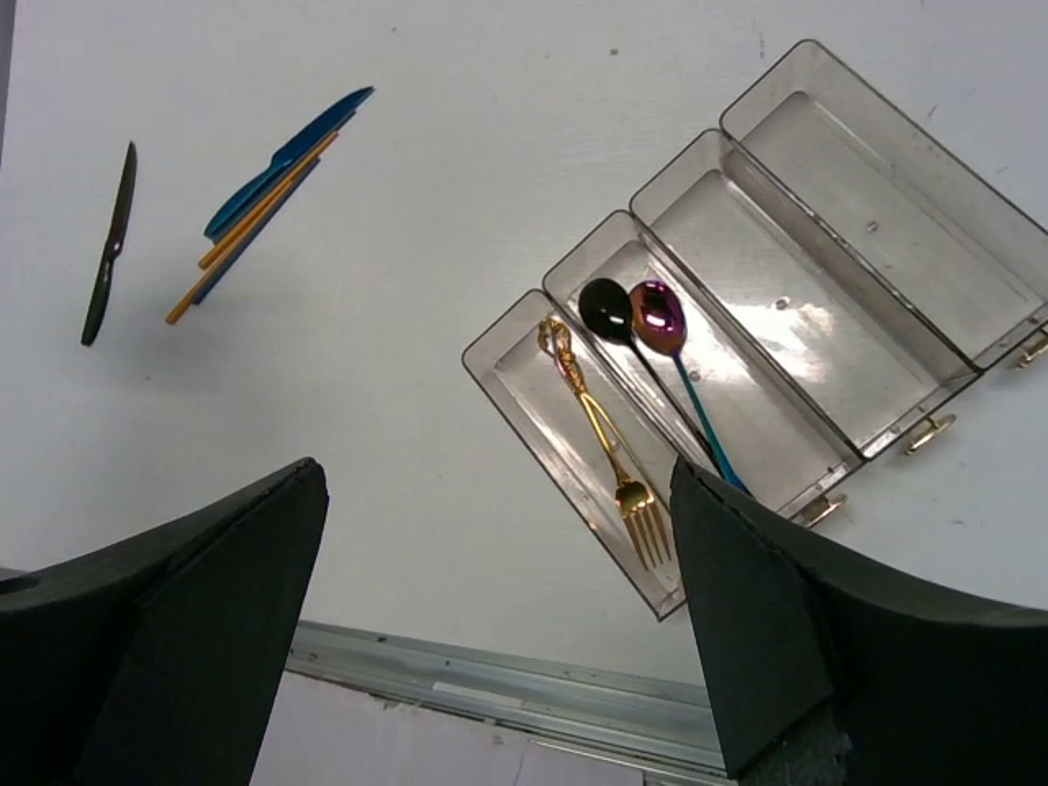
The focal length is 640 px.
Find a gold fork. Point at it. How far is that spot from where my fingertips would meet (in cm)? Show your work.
Where the fingertips would meet: at (497, 473), depth ~ 14.9 cm
Gold fork: at (639, 508), depth ~ 47.0 cm
Ahead = object depth - fingertip depth = 47.0 - 14.9 = 32.1 cm
Right of the fingertips ~ 9.0 cm
Down from the fingertips ~ 6.1 cm
Straight-line distance = sqrt(ahead**2 + right**2 + down**2) = sqrt(32.1**2 + 9.0**2 + 6.1**2) = 33.9 cm
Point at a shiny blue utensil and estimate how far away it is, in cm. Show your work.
Location: (339, 113)
Edges: (205, 234), (362, 89)
Size in pixels = sqrt((362 - 205)**2 + (234 - 89)**2) = 214 px
True size ~ 20.9 cm
Distance from the camera = focal length * true size / size in pixels = 640 * 20.9 / 214 = 62.5 cm
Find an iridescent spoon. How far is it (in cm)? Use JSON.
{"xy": [660, 326], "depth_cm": 46.5}
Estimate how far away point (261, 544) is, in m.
0.112
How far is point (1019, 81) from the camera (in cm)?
41.8
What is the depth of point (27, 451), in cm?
68.7
